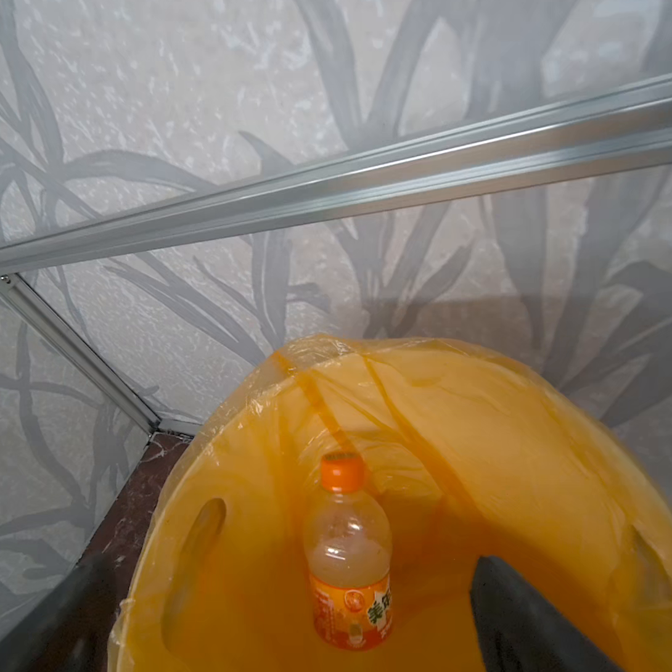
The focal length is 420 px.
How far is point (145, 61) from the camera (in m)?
0.31
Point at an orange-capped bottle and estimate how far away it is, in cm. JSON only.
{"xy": [342, 629], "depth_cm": 31.5}
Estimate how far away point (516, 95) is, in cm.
22.8
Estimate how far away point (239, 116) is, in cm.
30.7
